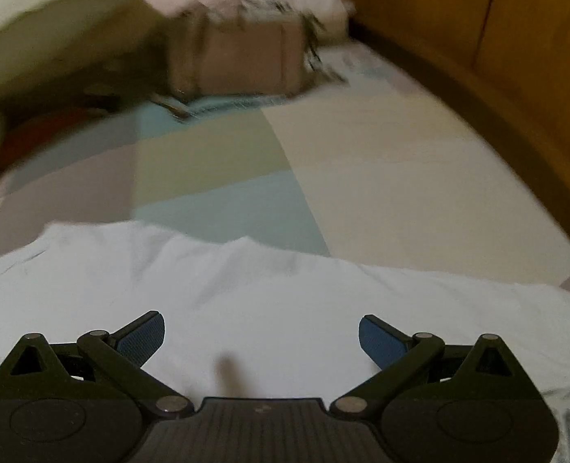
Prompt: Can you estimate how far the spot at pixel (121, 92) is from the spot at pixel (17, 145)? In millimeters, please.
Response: Roughly 220 mm in a straight line.

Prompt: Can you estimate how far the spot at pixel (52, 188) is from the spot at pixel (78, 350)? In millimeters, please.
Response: Roughly 343 mm in a straight line.

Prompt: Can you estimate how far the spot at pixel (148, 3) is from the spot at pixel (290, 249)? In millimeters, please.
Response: Roughly 502 mm in a straight line.

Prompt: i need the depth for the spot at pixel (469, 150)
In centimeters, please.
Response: Looks like 34.8 cm.

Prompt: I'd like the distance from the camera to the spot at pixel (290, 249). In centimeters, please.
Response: That's 25.1 cm.

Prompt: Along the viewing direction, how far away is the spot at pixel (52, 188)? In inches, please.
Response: It's 12.0 in away.

